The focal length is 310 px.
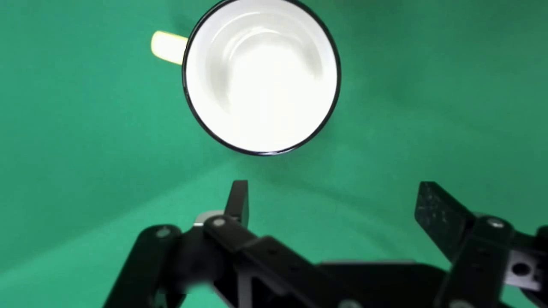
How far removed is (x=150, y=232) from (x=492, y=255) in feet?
0.346

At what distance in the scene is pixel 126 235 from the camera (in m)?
0.325

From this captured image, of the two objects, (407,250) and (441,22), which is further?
(407,250)

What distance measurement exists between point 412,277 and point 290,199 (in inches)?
8.70

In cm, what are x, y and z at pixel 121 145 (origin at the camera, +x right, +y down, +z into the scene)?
(-14.5, -1.0, 29.5)

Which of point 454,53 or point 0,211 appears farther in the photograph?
point 0,211

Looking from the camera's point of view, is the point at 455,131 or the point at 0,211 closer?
the point at 455,131

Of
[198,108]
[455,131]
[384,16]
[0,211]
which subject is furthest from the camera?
[0,211]

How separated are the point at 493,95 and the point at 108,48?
0.335 metres

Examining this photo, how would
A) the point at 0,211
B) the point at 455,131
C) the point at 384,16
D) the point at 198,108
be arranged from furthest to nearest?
1. the point at 0,211
2. the point at 455,131
3. the point at 384,16
4. the point at 198,108

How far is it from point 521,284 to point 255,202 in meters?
0.225

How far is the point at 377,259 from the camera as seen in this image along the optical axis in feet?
1.078

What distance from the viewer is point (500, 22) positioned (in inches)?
10.08

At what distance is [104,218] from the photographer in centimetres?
31.9

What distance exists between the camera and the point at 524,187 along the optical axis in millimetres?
300

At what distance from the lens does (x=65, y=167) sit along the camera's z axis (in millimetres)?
303

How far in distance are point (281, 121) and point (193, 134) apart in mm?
107

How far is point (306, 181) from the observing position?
30.3 cm

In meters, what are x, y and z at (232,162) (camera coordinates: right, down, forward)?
(-0.041, 0.007, 0.298)

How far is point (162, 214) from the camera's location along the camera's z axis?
0.317 metres

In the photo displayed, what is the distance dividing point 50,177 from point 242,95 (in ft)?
0.724

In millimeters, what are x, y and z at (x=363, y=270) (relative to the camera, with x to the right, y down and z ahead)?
(26, 34, 93)

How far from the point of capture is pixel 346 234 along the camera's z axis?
0.320 meters
